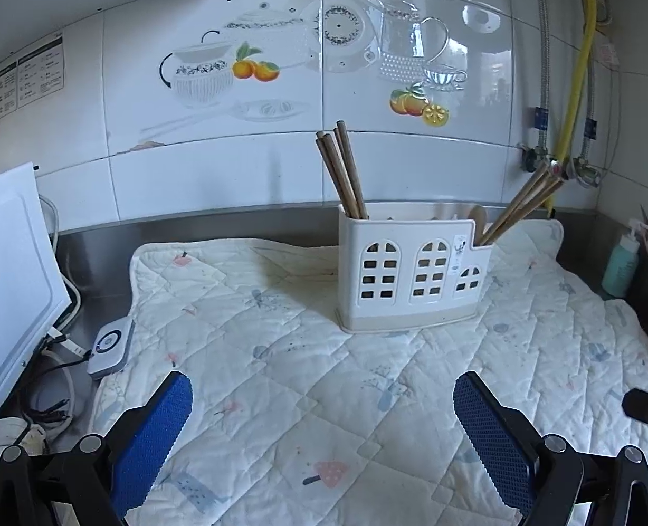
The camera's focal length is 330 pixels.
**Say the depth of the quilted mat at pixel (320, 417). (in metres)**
Maybe 0.273 metres.

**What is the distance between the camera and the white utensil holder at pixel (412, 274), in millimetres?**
Depth: 358 millimetres.

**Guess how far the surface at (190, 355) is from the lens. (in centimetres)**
Looks like 34.1 centimetres.

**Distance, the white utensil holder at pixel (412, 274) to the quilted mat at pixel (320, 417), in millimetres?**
Around 185 millimetres.

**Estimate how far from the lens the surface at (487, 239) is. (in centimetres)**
Depth: 37.0 centimetres.

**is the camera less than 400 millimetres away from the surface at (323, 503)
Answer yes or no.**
yes

